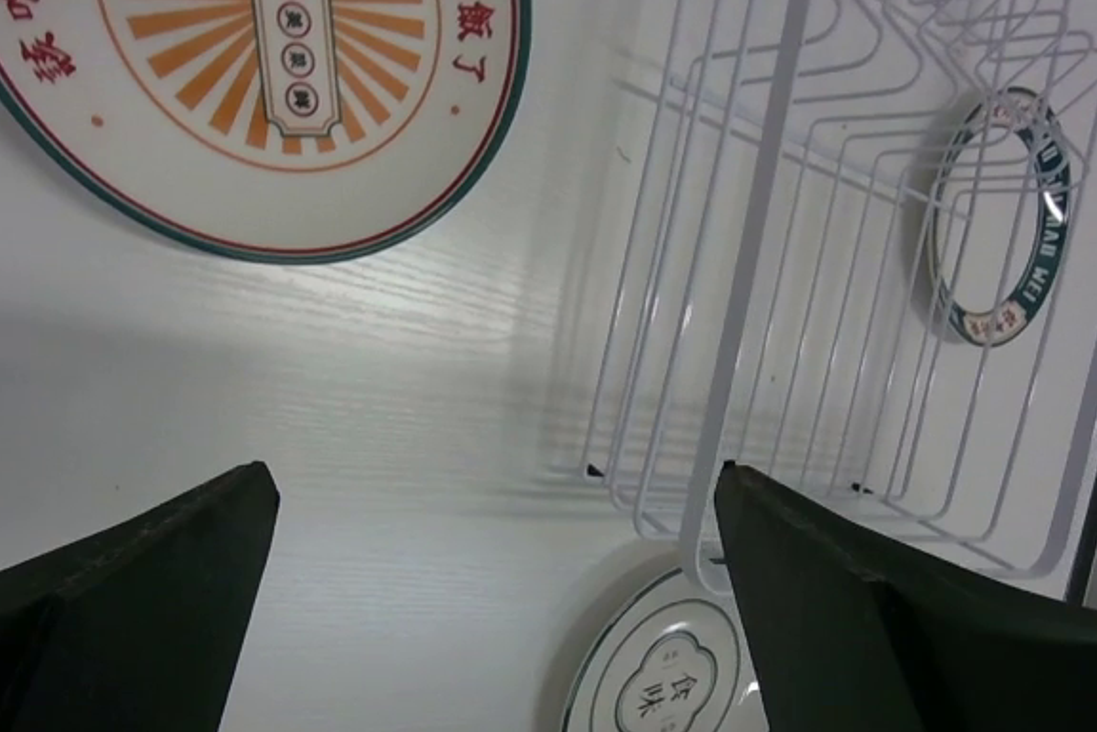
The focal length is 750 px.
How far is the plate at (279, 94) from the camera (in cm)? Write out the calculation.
True size: about 18.2 cm
Edges: (0, 95), (518, 95)
Size in the image = 518 - 0 = 518 px
Depth = focal length * true size / size in the image = 750 * 18.2 / 518 = 26.4 cm
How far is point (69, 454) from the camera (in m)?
0.267
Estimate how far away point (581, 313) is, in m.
0.372
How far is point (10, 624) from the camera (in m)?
0.073
